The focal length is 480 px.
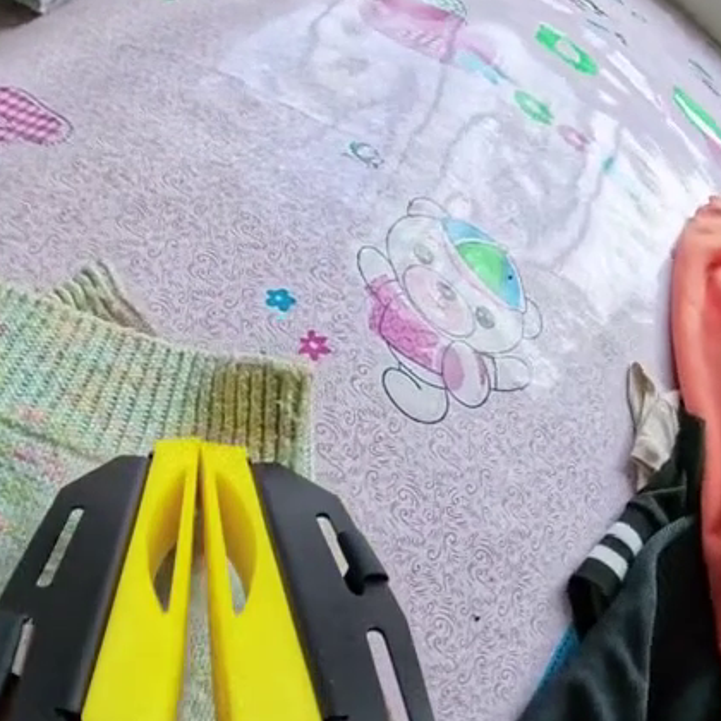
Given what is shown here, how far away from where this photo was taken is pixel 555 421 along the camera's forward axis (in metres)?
0.340

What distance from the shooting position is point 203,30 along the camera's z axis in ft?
1.320

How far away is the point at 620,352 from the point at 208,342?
13.06 inches

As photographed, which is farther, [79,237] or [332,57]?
[332,57]

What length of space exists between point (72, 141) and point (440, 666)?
1.414ft

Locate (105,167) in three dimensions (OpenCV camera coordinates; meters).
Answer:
(-0.168, -0.144, 0.298)

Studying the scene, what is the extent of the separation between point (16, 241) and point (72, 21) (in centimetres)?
30.2

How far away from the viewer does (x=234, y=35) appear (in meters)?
0.409

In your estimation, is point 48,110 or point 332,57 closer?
point 48,110

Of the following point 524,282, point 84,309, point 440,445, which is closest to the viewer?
point 84,309

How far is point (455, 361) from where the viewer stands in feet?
1.076

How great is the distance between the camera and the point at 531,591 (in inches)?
11.23

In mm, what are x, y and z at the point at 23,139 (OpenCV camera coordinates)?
(-238, -182, 290)

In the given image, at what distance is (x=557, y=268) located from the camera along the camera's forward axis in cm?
40.4

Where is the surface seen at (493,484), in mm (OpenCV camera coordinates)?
(86, 74, 300)

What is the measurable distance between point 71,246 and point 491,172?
0.351 meters

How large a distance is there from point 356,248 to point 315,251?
0.030 m

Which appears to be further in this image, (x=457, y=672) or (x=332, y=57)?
(x=332, y=57)

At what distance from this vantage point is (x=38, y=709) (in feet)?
0.140

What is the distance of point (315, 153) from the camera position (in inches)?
14.28

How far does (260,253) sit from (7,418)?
0.614 feet

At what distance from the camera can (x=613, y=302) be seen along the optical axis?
416mm

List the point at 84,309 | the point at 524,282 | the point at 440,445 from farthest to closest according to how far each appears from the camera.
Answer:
the point at 524,282 > the point at 440,445 > the point at 84,309
